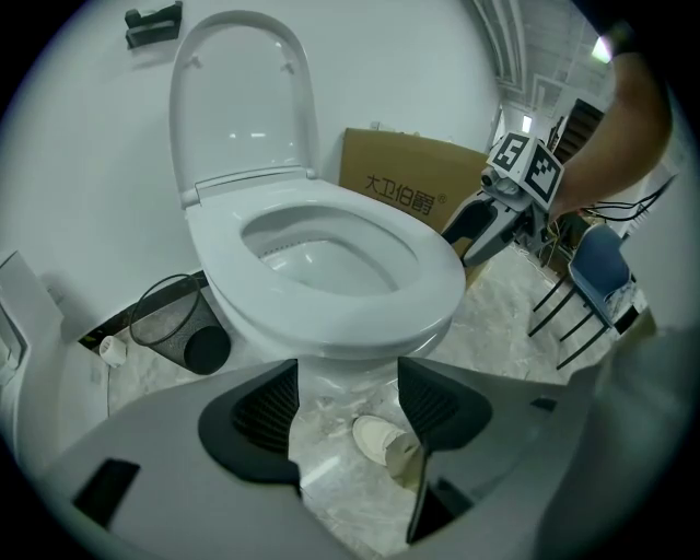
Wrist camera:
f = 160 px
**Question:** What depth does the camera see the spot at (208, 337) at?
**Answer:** The camera is 0.47 meters from the spot at (208, 337).

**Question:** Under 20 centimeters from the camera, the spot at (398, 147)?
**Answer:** no

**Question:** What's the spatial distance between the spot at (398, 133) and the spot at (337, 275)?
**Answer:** I get 0.61 meters.

